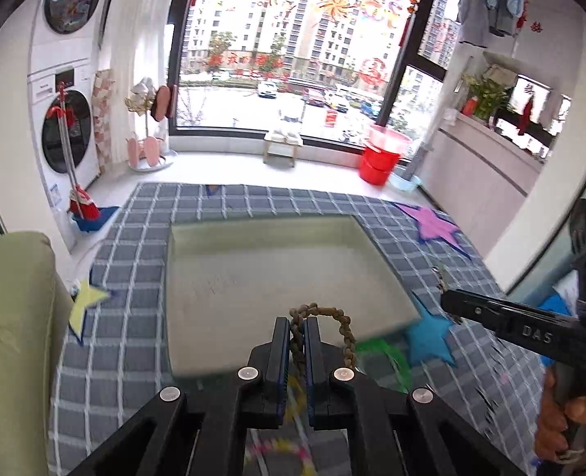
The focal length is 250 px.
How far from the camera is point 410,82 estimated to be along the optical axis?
1.71 m

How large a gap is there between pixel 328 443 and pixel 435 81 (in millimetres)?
2540

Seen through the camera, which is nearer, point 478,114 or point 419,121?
point 478,114

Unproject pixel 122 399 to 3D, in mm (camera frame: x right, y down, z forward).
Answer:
(-185, 166, 181)

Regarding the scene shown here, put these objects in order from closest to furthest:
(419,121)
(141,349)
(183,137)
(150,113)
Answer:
(141,349), (150,113), (183,137), (419,121)

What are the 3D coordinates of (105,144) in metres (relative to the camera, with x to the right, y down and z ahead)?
(-1.338, -0.704, 1.356)

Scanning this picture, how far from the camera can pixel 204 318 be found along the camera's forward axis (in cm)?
28.1

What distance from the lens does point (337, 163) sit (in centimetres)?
214.8

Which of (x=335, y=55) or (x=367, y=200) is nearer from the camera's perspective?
(x=367, y=200)

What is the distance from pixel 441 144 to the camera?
5.940 feet

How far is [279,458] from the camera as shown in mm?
176

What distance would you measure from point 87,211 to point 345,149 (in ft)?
6.40

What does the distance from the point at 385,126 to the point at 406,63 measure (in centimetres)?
63.3

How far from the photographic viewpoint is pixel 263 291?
33.0cm

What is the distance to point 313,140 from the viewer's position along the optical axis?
199.6 cm

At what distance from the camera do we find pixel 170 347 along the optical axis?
215mm

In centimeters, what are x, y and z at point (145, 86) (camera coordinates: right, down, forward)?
(-96.3, -102.4, 122.9)

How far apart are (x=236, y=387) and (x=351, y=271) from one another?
13.62 inches

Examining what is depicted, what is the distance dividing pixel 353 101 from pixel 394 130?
43.5 centimetres

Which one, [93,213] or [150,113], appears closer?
[93,213]

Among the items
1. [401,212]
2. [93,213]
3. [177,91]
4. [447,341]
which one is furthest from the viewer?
[177,91]

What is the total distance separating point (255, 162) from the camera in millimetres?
1877

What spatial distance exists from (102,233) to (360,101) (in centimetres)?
209.0
